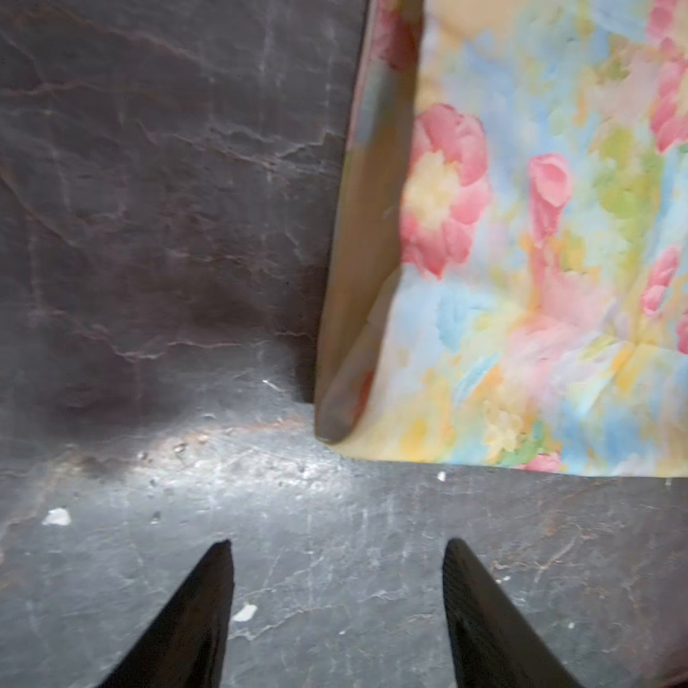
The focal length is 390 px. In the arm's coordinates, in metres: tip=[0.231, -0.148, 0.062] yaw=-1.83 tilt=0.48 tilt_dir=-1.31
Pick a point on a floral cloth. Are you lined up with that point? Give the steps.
Floral cloth: pixel (580, 163)
Where the gripper would land: (269, 451)
Error right in the picture: about 0.121 m
Error up in the picture: about 0.099 m
Picture right, in the arm's axes = (cos(yaw), sin(yaw)) = (cos(-1.83), sin(-1.83)) = (-0.256, -0.967)
Picture up, in the arm's axes = (-sin(yaw), cos(yaw)) = (0.967, -0.256)
Move = error right * picture right + error up * picture up = 0.121 * (-0.256, -0.967) + 0.099 * (0.967, -0.256) = (0.065, -0.142) m
New position = tip + move = (0.231, -0.148) + (0.065, -0.142) = (0.296, -0.290) m
Length of the move = sqrt(0.065^2 + (-0.142)^2) = 0.156 m
Lined up (within 0.02 m)? 0.156 >= 0.02, so no
